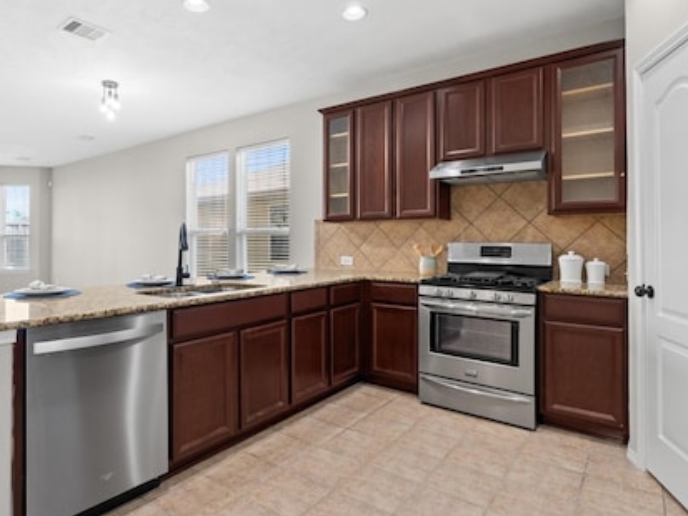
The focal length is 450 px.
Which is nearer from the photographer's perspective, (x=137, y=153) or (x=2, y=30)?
(x=2, y=30)

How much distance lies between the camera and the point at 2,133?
579 centimetres

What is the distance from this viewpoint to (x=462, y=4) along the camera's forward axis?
305 centimetres

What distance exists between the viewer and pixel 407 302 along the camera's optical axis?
357 cm

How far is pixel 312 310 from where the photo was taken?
325 centimetres

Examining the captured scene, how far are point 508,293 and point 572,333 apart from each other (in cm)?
42

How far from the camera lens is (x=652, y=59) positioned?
7.87 ft

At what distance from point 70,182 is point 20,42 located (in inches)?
218

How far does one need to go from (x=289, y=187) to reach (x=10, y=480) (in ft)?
12.8

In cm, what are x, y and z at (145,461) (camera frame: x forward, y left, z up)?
(207, 95, -96)

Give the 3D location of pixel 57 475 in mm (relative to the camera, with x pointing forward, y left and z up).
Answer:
(1728, 1161, -877)

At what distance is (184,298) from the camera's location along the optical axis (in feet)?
7.47

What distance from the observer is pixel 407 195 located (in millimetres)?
3869

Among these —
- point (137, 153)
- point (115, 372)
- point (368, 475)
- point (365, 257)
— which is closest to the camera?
point (115, 372)

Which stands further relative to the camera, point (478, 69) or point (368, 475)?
point (478, 69)

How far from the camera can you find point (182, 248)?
8.99 feet

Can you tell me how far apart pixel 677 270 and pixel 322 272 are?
2704 millimetres

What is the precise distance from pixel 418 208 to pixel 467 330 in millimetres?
1092

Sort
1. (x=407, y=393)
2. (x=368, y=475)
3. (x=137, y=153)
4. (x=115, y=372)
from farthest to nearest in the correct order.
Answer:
(x=137, y=153) → (x=407, y=393) → (x=368, y=475) → (x=115, y=372)

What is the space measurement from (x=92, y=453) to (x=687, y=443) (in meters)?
2.61

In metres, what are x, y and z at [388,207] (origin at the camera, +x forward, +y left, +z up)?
(3.95, -0.37, 0.44)

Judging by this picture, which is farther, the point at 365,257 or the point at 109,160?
the point at 109,160

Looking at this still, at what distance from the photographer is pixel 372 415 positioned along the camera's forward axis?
3.18 metres
